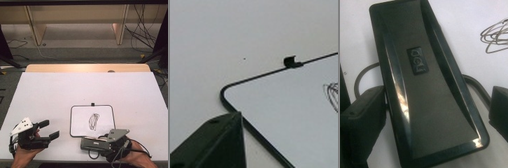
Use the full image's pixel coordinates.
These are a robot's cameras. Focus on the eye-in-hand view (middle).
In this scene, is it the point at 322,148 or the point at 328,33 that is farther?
the point at 328,33

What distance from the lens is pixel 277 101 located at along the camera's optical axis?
287mm

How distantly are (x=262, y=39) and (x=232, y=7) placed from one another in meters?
0.098

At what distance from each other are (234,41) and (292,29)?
105mm

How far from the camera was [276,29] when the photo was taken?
0.433m

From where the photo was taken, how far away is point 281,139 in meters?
0.244

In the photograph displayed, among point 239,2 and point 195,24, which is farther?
point 239,2

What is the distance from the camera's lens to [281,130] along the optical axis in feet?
0.830

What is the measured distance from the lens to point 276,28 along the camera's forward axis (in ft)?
1.431

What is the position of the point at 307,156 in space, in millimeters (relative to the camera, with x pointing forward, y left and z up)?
(230, -43, -60)

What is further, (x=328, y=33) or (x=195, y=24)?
(x=328, y=33)

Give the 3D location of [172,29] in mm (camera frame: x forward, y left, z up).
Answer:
(383, 93, 64)

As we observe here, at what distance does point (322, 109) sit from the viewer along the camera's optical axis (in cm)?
28.4

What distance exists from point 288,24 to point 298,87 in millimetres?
176

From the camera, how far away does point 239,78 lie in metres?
0.318

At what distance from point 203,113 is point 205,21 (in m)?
0.183

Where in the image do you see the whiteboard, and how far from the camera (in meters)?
(312, 127), 0.259 meters

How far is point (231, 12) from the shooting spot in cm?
45.5
